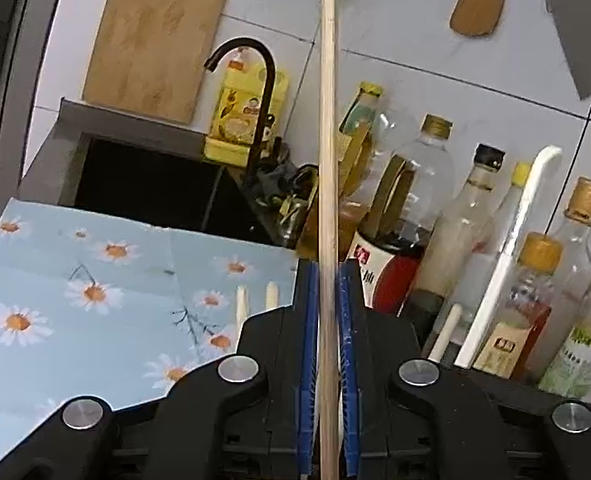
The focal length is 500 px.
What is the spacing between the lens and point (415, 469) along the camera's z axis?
73mm

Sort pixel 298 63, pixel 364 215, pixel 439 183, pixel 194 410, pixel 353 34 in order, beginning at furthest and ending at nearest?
pixel 298 63, pixel 353 34, pixel 364 215, pixel 439 183, pixel 194 410

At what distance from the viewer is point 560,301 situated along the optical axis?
0.390 metres

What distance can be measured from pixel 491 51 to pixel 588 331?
1.264 feet

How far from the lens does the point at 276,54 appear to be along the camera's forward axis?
3.594 feet

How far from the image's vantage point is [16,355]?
0.348 meters

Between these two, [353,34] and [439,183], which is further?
[353,34]

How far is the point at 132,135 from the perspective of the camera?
1.011 m

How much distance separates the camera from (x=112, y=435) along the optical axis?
2.91 inches

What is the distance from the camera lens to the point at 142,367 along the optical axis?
0.401 m

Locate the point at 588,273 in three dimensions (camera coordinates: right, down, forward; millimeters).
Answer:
(253, 38, 379)

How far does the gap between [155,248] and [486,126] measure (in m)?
0.442

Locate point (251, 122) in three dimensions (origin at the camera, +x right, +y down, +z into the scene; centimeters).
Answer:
(-9.7, -25.4, 105.9)

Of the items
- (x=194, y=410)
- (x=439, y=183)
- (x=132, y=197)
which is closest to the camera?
(x=194, y=410)

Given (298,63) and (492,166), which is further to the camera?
(298,63)

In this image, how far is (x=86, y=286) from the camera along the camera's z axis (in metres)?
0.480

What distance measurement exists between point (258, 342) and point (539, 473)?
57mm

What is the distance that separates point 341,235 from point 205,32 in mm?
621

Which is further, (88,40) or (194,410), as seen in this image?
(88,40)

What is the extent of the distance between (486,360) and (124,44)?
0.929 m

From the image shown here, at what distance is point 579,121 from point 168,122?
0.866 metres

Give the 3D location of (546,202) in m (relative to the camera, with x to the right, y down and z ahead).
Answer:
(0.260, -0.031, 0.469)

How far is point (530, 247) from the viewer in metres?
0.374
